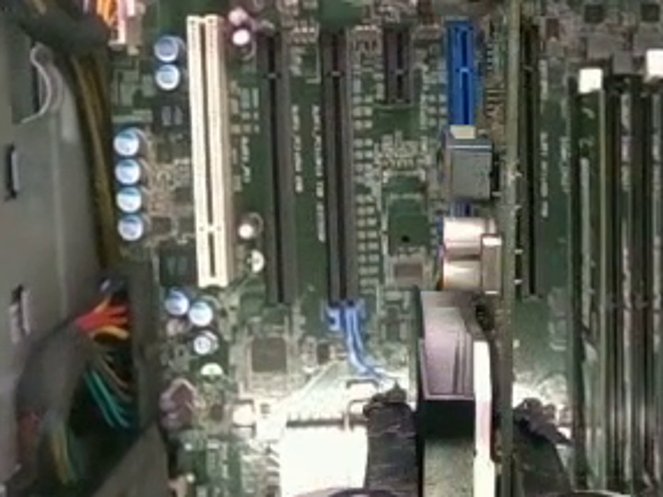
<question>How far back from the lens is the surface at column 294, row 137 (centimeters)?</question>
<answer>Somewhere near 29.9 cm.</answer>
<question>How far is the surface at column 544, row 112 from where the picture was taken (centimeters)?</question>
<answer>It's 29.2 cm away.</answer>
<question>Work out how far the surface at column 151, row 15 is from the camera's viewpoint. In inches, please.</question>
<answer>Maybe 11.7 in.</answer>
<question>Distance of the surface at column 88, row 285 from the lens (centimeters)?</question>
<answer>About 30.2 cm from the camera.</answer>
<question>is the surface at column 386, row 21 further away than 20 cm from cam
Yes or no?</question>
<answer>Yes</answer>
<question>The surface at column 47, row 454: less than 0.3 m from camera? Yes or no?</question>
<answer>Yes</answer>
